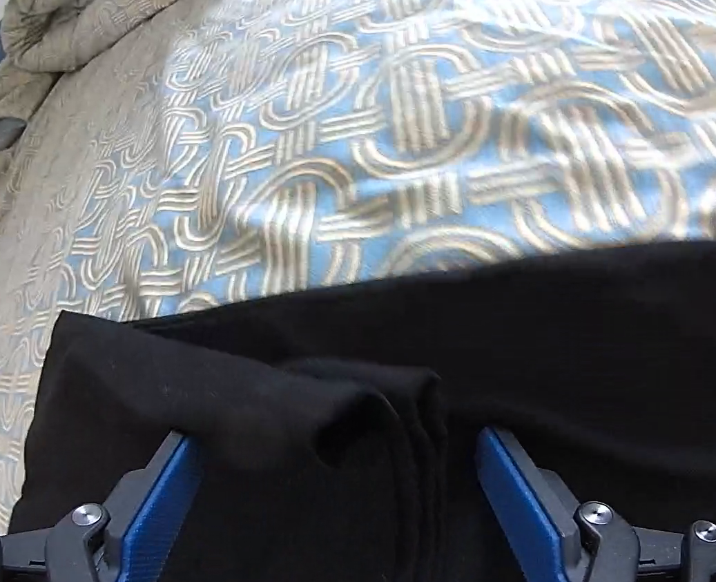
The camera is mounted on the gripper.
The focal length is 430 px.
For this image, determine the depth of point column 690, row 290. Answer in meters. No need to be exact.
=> 0.09 m
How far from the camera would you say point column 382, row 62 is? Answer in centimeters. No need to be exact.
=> 21 cm
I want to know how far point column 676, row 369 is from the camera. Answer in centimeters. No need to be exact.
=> 9 cm
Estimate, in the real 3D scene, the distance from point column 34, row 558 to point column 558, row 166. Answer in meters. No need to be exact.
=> 0.19 m
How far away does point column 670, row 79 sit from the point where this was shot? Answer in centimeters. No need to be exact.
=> 13 cm
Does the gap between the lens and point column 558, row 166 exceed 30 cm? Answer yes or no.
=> no
